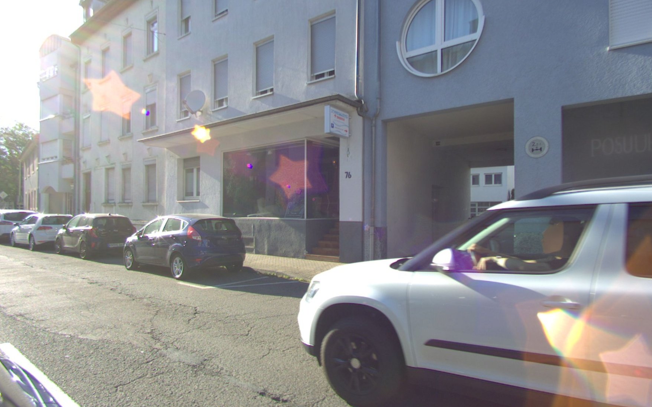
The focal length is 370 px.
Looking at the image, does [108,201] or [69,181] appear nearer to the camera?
[108,201]

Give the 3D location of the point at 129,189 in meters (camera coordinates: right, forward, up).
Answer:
(-9.36, 17.72, 0.63)

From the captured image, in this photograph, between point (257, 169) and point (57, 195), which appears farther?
point (57, 195)

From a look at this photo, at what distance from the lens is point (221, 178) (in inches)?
521

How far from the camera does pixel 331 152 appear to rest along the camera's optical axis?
1224 cm

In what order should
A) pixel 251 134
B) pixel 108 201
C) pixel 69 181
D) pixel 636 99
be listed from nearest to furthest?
pixel 636 99
pixel 251 134
pixel 108 201
pixel 69 181

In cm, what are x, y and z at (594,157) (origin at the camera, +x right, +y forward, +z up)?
(573, 789, 95)

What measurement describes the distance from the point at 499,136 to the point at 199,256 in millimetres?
9777

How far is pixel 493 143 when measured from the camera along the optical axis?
40.6ft

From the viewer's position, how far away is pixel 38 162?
93.3 ft

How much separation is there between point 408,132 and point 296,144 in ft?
11.4

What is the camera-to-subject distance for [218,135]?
11837mm

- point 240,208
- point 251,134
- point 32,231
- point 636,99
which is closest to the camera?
point 636,99

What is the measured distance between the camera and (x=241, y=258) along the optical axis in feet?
29.3

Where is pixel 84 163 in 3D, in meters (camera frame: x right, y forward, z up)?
(-13.82, 21.28, 2.23)

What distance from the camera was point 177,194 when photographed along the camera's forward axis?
49.5 feet

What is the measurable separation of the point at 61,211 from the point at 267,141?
23.9 m

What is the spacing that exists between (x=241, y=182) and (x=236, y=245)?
4.65m

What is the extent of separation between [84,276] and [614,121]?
43.4 feet

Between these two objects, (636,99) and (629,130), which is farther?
(629,130)

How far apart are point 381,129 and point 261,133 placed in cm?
430

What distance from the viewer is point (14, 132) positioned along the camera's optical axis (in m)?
62.9

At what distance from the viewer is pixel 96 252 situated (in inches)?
472
